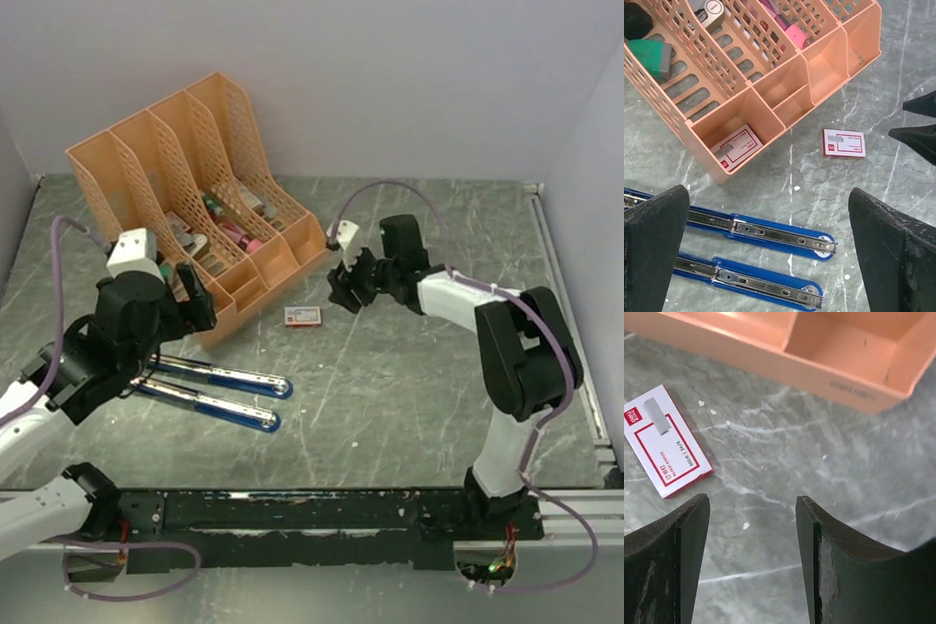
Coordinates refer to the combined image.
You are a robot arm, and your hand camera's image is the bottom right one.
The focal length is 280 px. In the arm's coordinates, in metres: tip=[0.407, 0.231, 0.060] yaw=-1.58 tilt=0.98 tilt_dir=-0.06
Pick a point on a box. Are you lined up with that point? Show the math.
Box: at (663, 442)
Going straight down, the gripper lands at: (749, 500)
Gap right in the picture ≈ -0.058 m
Gap up in the picture ≈ 0.039 m
Picture right, in the arm's axes = (cos(yaw), sin(yaw)) = (cos(-1.58), sin(-1.58)) = (-0.009, -1.000)
Picture up, in the arm's axes = (-sin(yaw), cos(yaw)) = (1.000, -0.009)
Move = gap right · picture right + gap up · picture up = -0.058 · (-0.009, -1.000) + 0.039 · (1.000, -0.009) = (0.040, 0.058) m
Goal = tip + move = (0.407, 0.231) + (0.040, 0.058) = (0.447, 0.289) m
Length of the move = √(0.040² + 0.058²) = 0.070 m
Lined up (within 0.02 m)? 0.070 ≥ 0.02, so no
